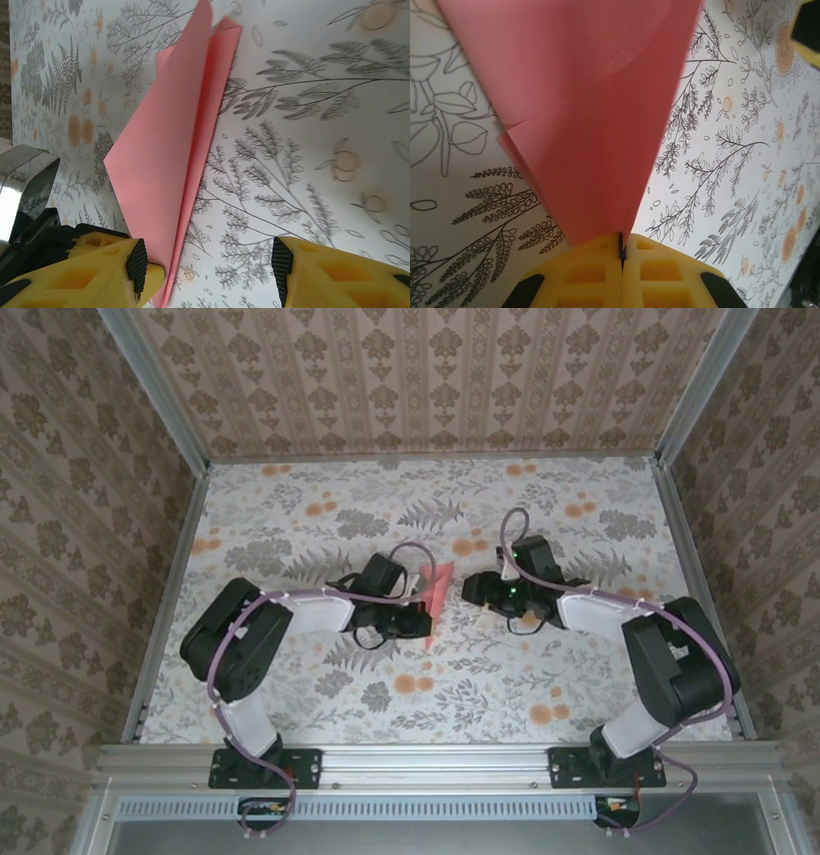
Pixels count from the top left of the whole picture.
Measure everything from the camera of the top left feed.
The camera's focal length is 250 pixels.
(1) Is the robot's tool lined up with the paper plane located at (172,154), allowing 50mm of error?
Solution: yes
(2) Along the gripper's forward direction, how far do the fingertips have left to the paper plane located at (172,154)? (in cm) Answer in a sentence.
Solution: The fingertips would draw even with the paper plane located at (172,154) after a forward move of 6cm.
